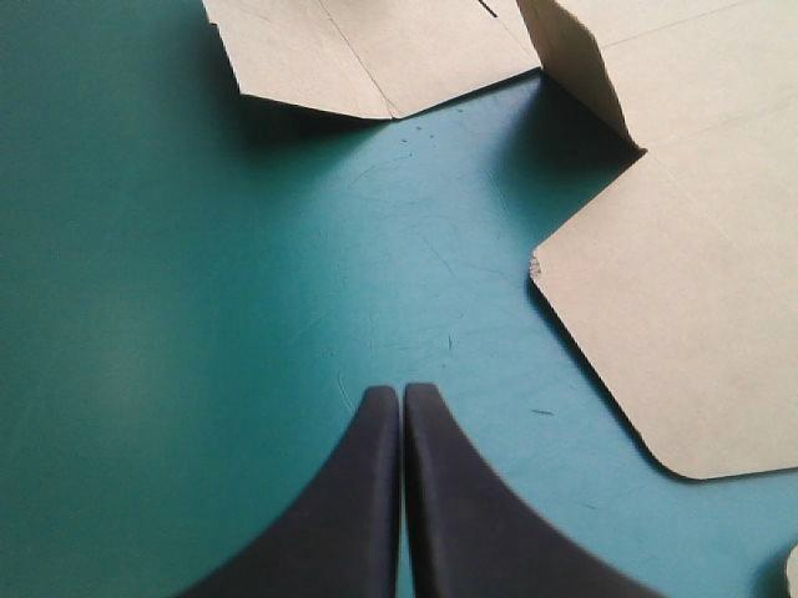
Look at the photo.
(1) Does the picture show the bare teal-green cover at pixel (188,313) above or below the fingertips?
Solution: above
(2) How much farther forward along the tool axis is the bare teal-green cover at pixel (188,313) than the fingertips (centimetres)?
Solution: 17.6 centimetres
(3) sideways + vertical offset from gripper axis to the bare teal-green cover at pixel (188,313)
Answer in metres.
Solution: 0.101 metres to the left, 0.056 metres down
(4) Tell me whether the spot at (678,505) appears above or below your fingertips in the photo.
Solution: below
